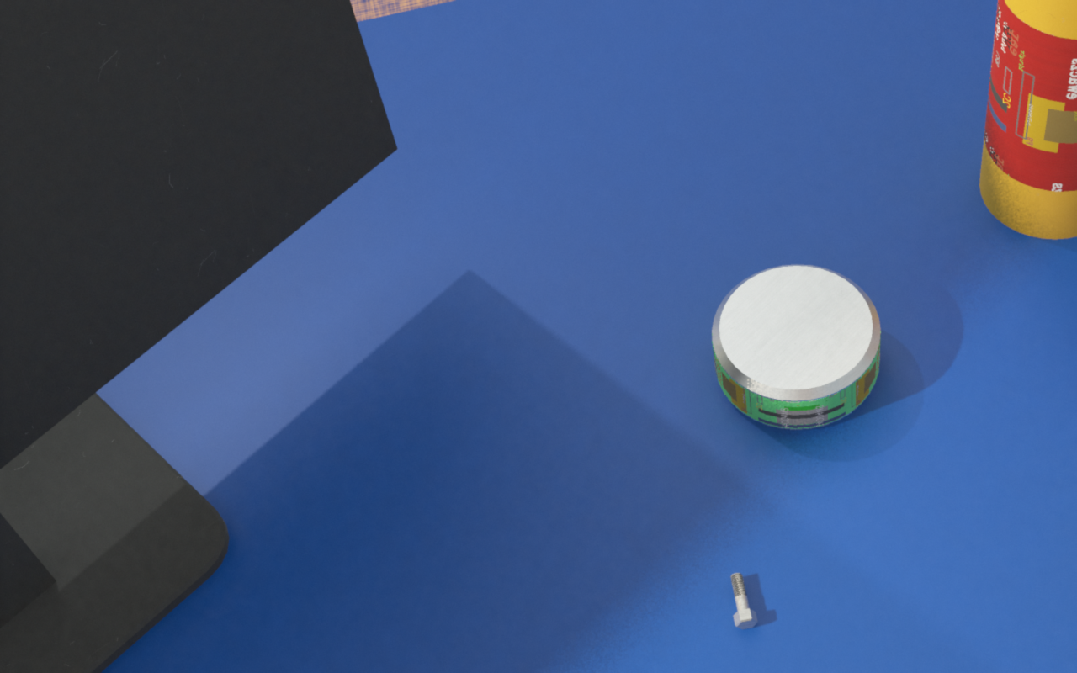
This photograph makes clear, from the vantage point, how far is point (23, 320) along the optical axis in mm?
784

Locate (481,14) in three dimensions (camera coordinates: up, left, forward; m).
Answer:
(0.204, 0.036, 1.070)

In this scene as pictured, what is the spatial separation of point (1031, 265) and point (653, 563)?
0.865 feet

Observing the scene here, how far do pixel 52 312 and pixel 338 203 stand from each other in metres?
0.24

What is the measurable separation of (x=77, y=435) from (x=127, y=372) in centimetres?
5.1

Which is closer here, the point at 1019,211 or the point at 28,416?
the point at 28,416

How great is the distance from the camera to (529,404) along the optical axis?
0.89m

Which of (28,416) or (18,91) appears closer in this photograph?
(18,91)

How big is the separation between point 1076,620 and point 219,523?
0.42m

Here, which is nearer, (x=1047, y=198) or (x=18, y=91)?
(x=18, y=91)

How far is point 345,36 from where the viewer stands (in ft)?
2.74

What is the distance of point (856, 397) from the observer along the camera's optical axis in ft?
2.79

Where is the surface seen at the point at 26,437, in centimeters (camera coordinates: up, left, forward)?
(-5.0, 25.1, 82.8)

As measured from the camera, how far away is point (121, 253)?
80.6cm

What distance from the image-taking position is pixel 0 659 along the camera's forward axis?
0.84 meters

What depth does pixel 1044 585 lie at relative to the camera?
793 millimetres

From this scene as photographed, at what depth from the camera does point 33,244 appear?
30.05 inches
